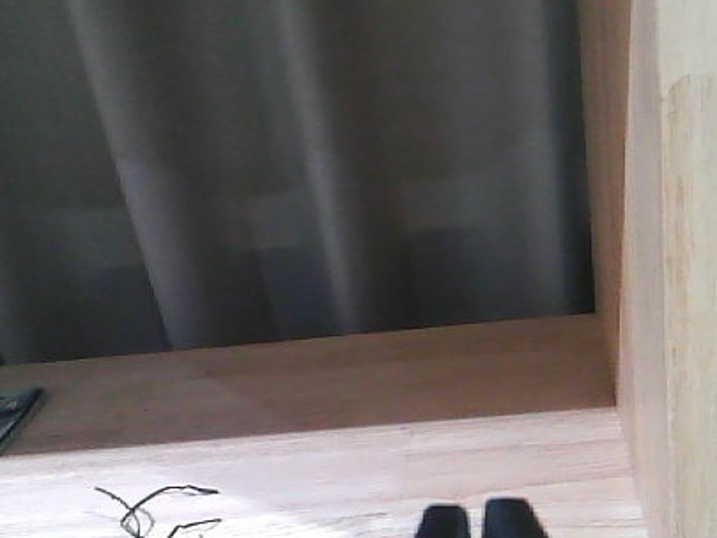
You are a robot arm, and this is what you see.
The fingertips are 161 millimeters off the work surface.
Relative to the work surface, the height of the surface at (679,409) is 100 millimeters.
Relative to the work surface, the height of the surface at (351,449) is 0 millimeters.
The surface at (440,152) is 108 millimeters above the work surface.
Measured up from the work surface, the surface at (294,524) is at 0 millimeters.
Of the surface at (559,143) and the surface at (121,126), the surface at (121,126) is higher.
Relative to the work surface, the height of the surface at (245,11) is 213 millimeters.
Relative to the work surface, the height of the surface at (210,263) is 47 millimeters.
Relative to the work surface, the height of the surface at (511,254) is 30 millimeters.
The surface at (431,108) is 139 millimeters above the work surface.
